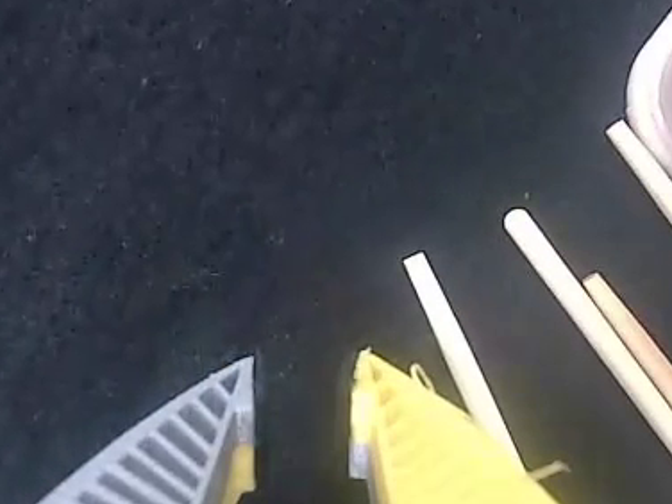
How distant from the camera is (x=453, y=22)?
178 millimetres

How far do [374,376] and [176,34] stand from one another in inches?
3.32

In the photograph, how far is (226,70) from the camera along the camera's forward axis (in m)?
0.169

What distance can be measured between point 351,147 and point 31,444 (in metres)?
0.086

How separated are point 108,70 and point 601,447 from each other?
129 millimetres

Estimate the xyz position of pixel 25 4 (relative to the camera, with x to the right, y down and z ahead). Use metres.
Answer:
(-0.061, -0.049, 0.164)

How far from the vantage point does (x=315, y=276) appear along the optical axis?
0.550 ft

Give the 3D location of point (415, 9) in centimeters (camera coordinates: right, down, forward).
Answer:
(1.7, -5.2, 17.7)

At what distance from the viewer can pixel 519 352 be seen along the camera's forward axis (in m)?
0.173

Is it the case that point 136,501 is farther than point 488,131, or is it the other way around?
point 488,131

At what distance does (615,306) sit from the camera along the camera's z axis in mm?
177

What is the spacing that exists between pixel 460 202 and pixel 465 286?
18 mm

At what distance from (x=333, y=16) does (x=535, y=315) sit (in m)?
0.077

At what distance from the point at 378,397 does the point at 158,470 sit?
1.40 inches

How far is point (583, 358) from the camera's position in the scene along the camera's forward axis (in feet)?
0.573

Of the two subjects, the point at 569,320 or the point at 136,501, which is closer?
the point at 136,501

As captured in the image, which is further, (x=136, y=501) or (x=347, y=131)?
(x=347, y=131)

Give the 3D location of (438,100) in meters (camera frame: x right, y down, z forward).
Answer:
(0.022, -0.032, 0.175)

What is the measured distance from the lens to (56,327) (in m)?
0.158

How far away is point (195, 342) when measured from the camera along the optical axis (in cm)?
16.2

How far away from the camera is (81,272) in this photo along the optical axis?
16.0 centimetres
